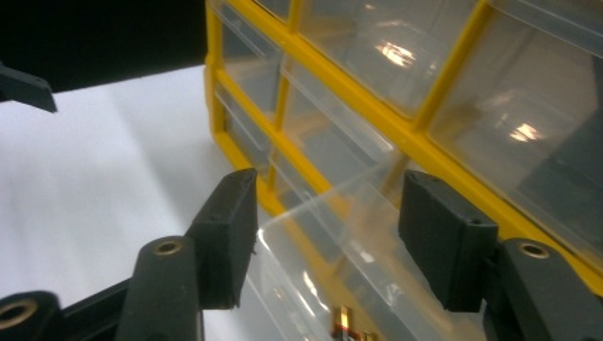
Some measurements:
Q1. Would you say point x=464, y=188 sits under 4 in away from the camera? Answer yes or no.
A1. No

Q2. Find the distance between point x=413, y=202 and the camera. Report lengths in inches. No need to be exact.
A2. The depth is 4 in.

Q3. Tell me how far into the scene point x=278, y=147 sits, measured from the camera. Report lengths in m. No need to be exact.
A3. Depth: 0.30 m.

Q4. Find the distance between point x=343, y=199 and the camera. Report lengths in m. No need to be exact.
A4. Close to 0.17 m.

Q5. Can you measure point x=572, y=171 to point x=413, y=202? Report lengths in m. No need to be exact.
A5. 0.08 m or so.

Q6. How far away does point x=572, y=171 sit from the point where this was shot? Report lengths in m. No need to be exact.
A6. It's roughly 0.12 m from the lens.

